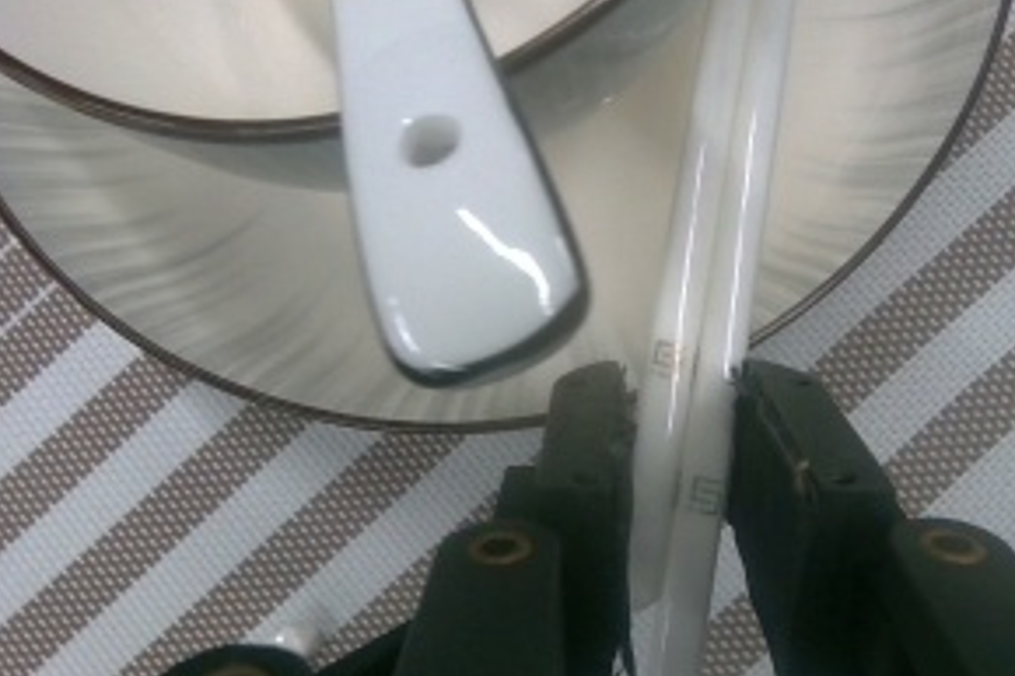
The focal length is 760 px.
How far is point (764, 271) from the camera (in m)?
0.127
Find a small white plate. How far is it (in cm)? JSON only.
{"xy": [190, 229], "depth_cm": 13.8}
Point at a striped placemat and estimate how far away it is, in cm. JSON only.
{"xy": [120, 520], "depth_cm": 14.9}
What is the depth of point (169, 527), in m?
0.149
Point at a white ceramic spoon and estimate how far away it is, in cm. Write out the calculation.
Position in the image: (477, 285)
Edges: (353, 175), (522, 129)
Size in the image = √((522 - 353)² + (175 - 129)²) = 175 px
Real size ≈ 1.5 cm
Distance = focal length × real size / size in the image = 760 × 1.5 / 175 = 6.5 cm
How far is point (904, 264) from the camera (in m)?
0.147
